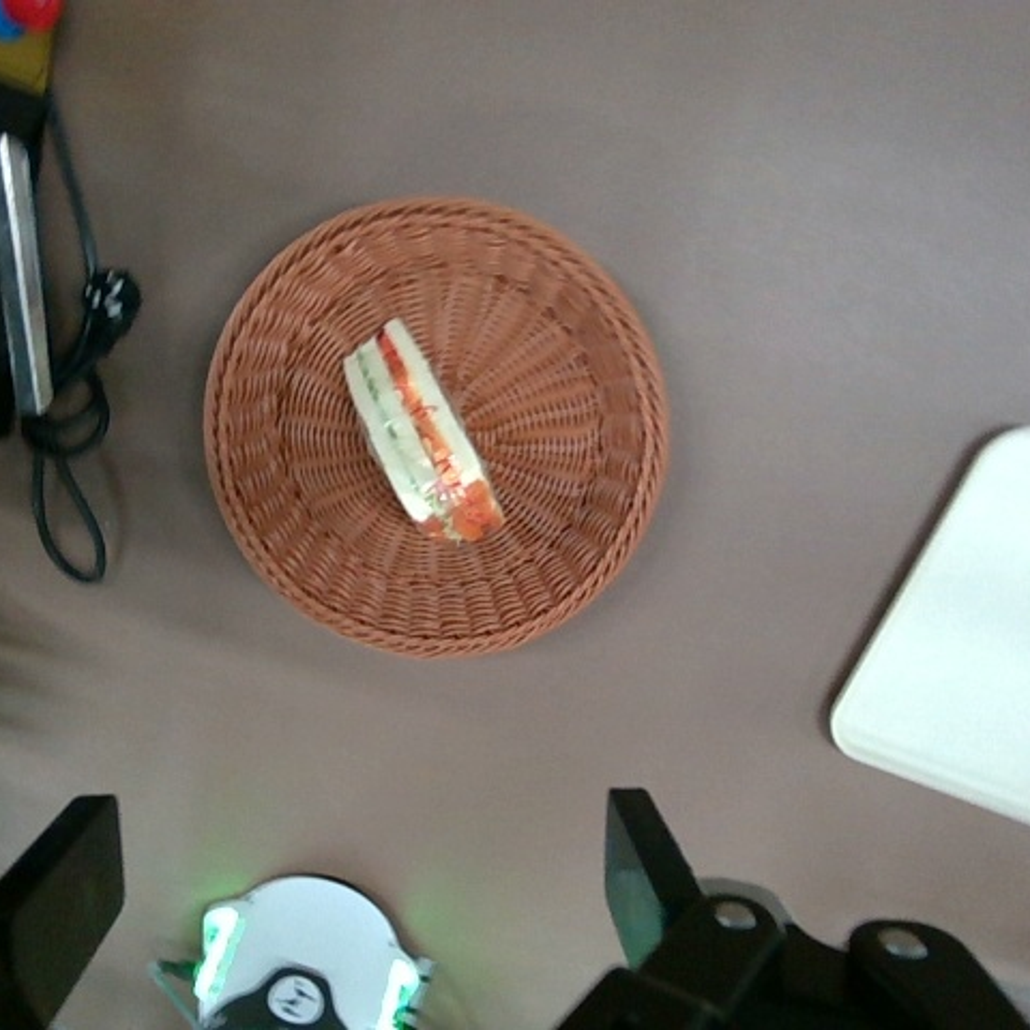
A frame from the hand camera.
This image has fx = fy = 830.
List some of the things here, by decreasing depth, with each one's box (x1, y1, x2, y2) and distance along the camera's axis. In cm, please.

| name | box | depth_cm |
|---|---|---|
| round wicker basket | [204, 197, 667, 657] | 54.5 |
| packaged bread | [343, 320, 504, 543] | 46.0 |

